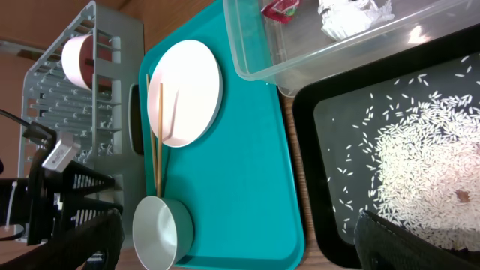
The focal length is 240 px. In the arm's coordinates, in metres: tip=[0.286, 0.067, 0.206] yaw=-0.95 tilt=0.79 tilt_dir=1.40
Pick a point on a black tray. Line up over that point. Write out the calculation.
Black tray: pixel (448, 48)
Where the gripper would land: (348, 182)
Gap right in the image ~ 0.090 m
Gap up in the image ~ 0.120 m
Image right, in the arm's axes = (cos(yaw), sin(yaw)) = (cos(-0.95), sin(-0.95)) = (0.582, -0.813)
Image up, in the arm's axes = (-sin(yaw), cos(yaw)) = (0.813, 0.582)
Move = gap right * image right + gap up * image up = 0.090 * (0.582, -0.813) + 0.120 * (0.813, 0.582) = (0.150, -0.003) m
New position = tip + move = (0.286, 0.067) + (0.150, -0.003) = (0.436, 0.064) m
Distance to move = sqrt(0.150**2 + (-0.003)**2) = 0.150 m
Already lined up (within 0.02 m)? 0.150 >= 0.02, so no
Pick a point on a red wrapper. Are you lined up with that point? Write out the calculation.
Red wrapper: pixel (282, 14)
Where the gripper would land: (348, 182)
Gap right in the image ~ -0.065 m
Gap up in the image ~ 0.206 m
Image right, in the arm's axes = (cos(yaw), sin(yaw)) = (cos(-0.95), sin(-0.95)) = (0.582, -0.813)
Image up, in the arm's axes = (-sin(yaw), cos(yaw)) = (0.813, 0.582)
Move = gap right * image right + gap up * image up = -0.065 * (0.582, -0.813) + 0.206 * (0.813, 0.582) = (0.130, 0.173) m
New position = tip + move = (0.286, 0.067) + (0.130, 0.173) = (0.416, 0.240) m
Distance to move = sqrt(0.130**2 + 0.173**2) = 0.216 m
Lined up (within 0.02 m)? 0.216 >= 0.02, so no
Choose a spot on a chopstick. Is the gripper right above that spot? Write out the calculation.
Chopstick: pixel (152, 135)
Where the gripper would land: (348, 182)
Gap right in the image ~ -0.355 m
Gap up in the image ~ 0.069 m
Image right, in the arm's axes = (cos(yaw), sin(yaw)) = (cos(-0.95), sin(-0.95)) = (0.582, -0.813)
Image up, in the arm's axes = (-sin(yaw), cos(yaw)) = (0.813, 0.582)
Move = gap right * image right + gap up * image up = -0.355 * (0.582, -0.813) + 0.069 * (0.813, 0.582) = (-0.151, 0.329) m
New position = tip + move = (0.286, 0.067) + (-0.151, 0.329) = (0.135, 0.396) m
Distance to move = sqrt((-0.151)**2 + 0.329**2) = 0.362 m
Lined up (within 0.02 m)? 0.362 >= 0.02, so no
